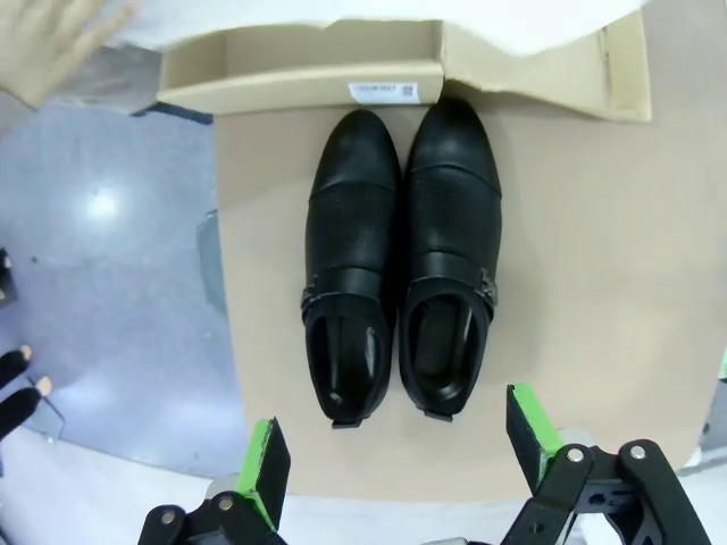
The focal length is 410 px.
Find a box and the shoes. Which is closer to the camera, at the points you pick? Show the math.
Box: pixel (301, 70), depth ≈ 24.2 cm
Shoes: pixel (446, 221), depth ≈ 32.1 cm
Comparison: 24.2 < 32.1
Closer to the camera: box
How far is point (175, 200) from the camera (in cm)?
131.4
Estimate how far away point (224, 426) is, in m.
1.535
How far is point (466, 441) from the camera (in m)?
0.440
